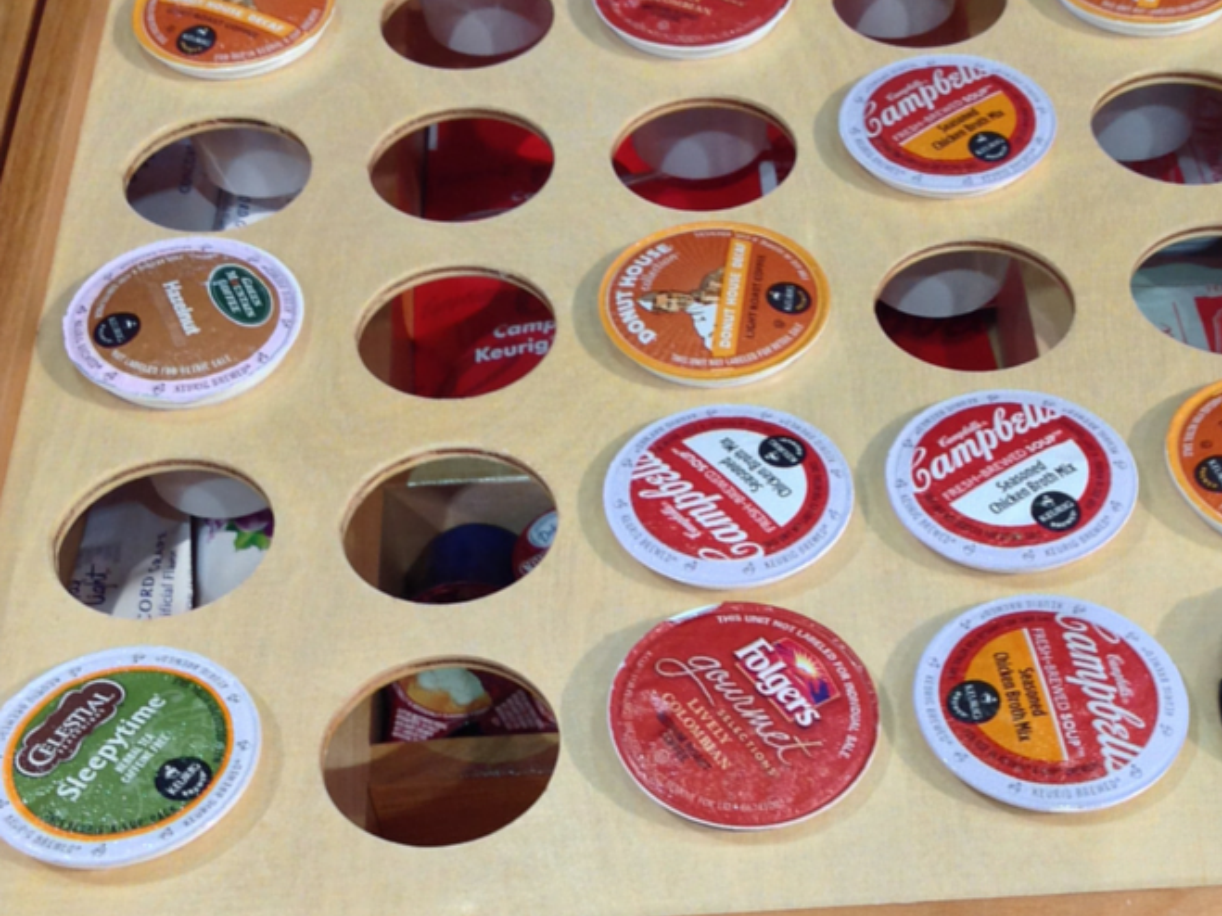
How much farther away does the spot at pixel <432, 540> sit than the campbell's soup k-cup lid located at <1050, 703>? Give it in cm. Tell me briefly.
Close to 14 cm.

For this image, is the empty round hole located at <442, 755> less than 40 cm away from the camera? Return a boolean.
false

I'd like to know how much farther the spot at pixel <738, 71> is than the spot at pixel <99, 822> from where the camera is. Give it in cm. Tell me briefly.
Looks like 11 cm.

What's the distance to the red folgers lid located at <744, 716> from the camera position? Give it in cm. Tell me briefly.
Around 46 cm.

